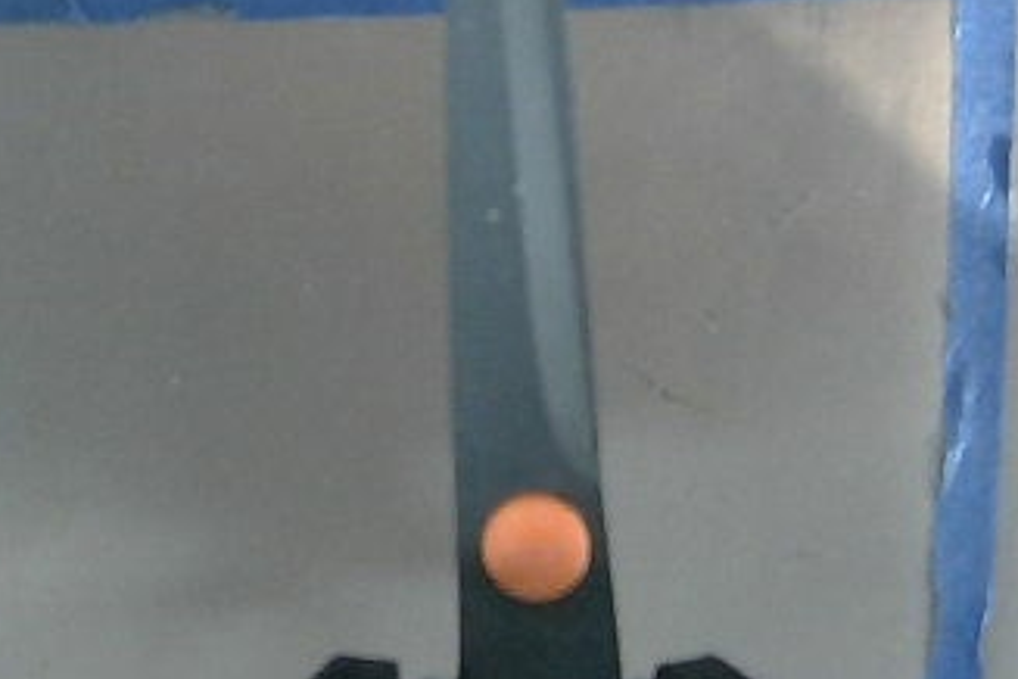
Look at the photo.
### Compute the depth of the orange pivot at <533, 537> in camera coordinates. Give it in mm.
141

### Grasp planning: width of the orange pivot at <533, 537>, in mm?
10

